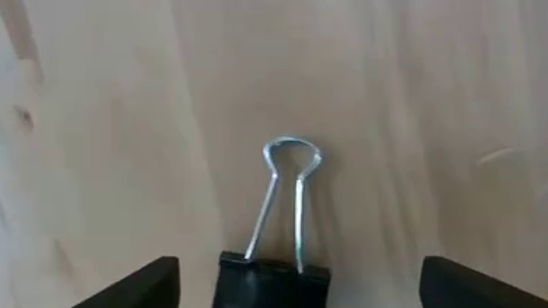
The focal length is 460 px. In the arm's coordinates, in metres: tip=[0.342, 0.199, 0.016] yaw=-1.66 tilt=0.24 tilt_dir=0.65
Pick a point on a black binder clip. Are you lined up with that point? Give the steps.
Black binder clip: pixel (270, 300)
Where the gripper would land: (317, 249)
Error right in the image ≈ -0.014 m
Error up in the image ≈ -0.014 m
Image right, in the arm's axes = (cos(yaw), sin(yaw)) = (cos(-1.66), sin(-1.66)) = (-0.089, -0.996)
Image up, in the arm's axes = (-sin(yaw), cos(yaw)) = (0.996, -0.089)
Move = error right × image right + error up × image up = -0.014 × (-0.089, -0.996) + (-0.014) × (0.996, -0.089) = (-0.013, 0.015) m
New position = tip + move = (0.342, 0.199) + (-0.013, 0.015) = (0.329, 0.214) m
Distance to move = √((-0.013)² + 0.015²) = 0.01985 m
Lined up (within 0.02 m)? 0.01985 < 0.02, so yes
